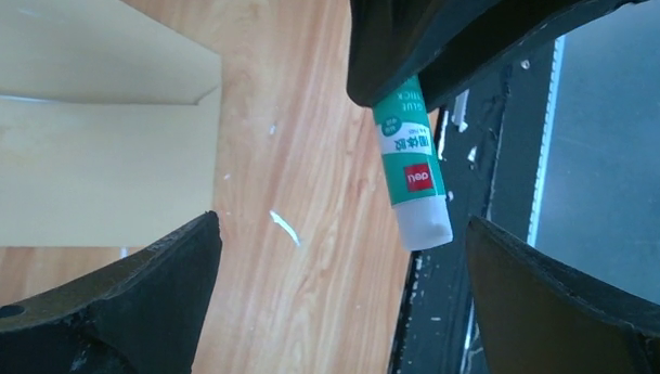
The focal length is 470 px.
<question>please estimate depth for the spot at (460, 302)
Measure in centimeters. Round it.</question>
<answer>The depth is 41 centimeters.</answer>
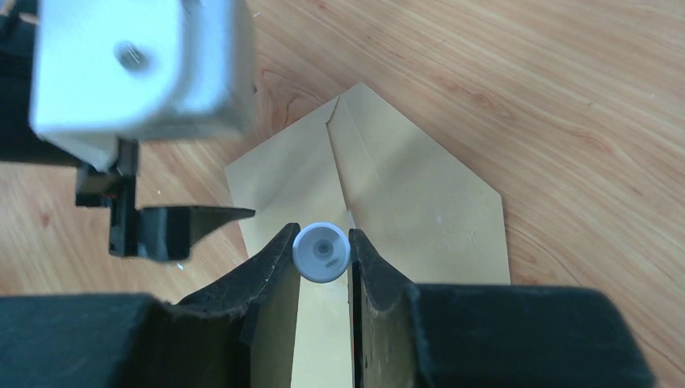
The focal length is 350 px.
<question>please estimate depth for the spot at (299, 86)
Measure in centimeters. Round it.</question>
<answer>The depth is 26 centimeters.</answer>
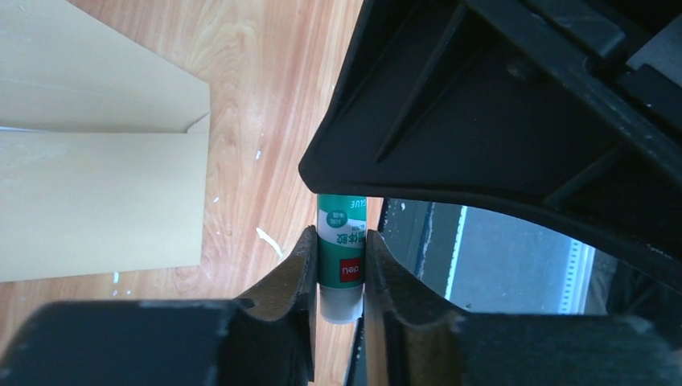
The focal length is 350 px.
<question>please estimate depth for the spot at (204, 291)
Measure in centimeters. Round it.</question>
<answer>The depth is 26 centimeters.</answer>
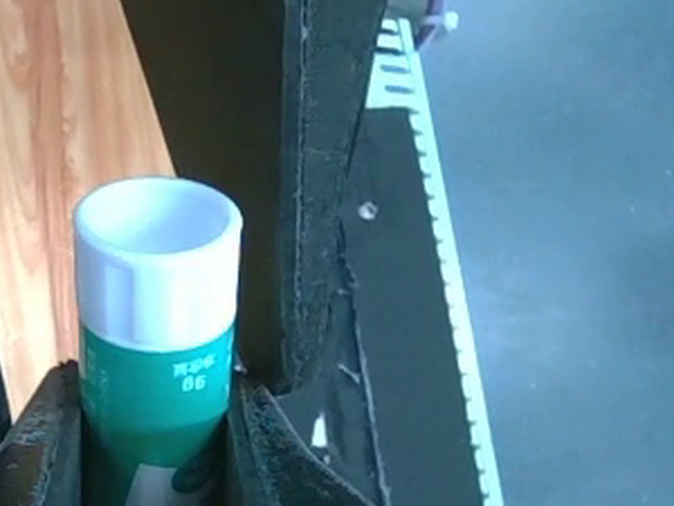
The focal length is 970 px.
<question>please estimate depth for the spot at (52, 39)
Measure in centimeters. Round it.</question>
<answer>The depth is 39 centimeters.</answer>
